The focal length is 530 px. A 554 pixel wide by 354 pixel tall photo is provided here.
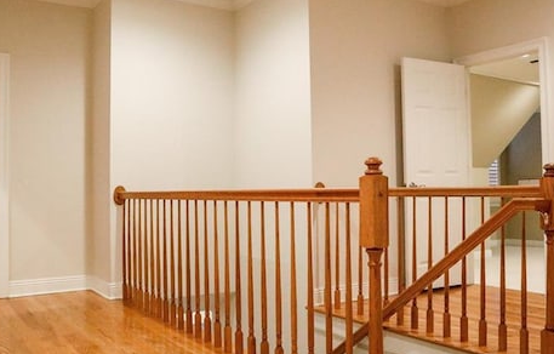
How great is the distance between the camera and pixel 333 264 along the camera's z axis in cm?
383

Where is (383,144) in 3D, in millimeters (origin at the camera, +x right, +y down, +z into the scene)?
(861, -260, 4345)

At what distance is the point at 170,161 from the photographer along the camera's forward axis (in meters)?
4.46

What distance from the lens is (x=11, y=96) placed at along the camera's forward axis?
4.29 meters

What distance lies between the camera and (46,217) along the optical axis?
4419mm

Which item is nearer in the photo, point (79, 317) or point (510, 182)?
point (79, 317)

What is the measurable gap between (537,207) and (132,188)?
9.76 feet

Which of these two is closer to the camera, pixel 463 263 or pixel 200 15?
pixel 463 263

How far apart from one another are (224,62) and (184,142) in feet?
2.73

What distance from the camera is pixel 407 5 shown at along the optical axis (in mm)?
4561

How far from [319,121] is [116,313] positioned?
1989 mm

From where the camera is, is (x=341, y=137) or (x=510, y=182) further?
(x=510, y=182)

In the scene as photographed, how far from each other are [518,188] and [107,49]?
3.24m

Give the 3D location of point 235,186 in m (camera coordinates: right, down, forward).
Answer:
(-0.37, 0.08, 4.76)

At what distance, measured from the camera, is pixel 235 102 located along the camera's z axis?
15.7 ft

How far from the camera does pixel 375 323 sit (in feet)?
6.24

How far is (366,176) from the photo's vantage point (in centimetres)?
191

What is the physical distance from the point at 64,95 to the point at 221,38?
1.45 metres

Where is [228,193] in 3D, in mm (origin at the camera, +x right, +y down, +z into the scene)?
(-245, 82, 2681)

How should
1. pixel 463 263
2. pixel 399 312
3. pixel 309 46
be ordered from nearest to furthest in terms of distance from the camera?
pixel 463 263 → pixel 399 312 → pixel 309 46

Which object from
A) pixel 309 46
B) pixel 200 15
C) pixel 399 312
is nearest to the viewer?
pixel 399 312

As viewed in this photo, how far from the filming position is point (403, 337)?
10.3 ft

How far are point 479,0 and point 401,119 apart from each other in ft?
4.09
